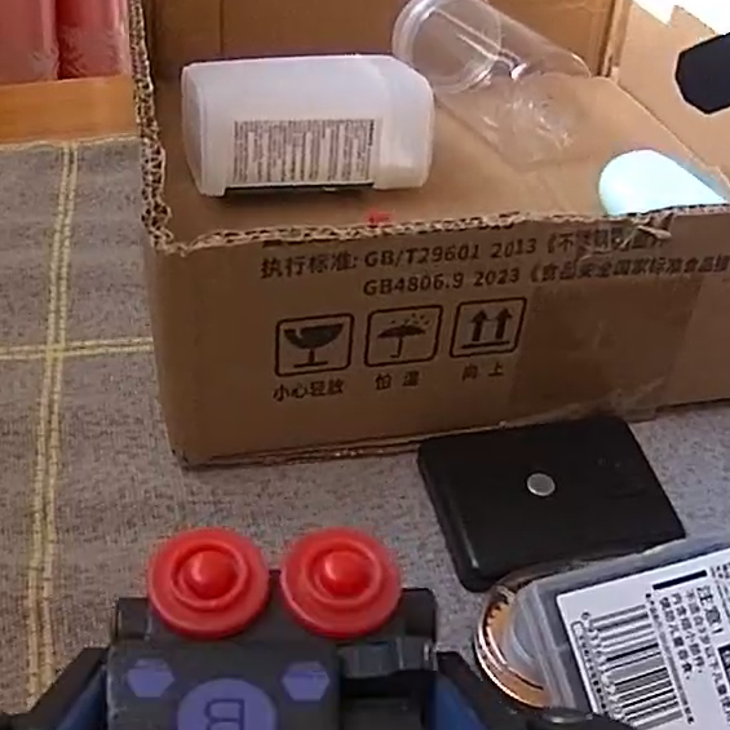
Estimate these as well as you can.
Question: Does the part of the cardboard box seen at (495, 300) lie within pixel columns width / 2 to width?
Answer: yes

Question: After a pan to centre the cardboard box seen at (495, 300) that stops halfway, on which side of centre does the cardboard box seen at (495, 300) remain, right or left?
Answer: right

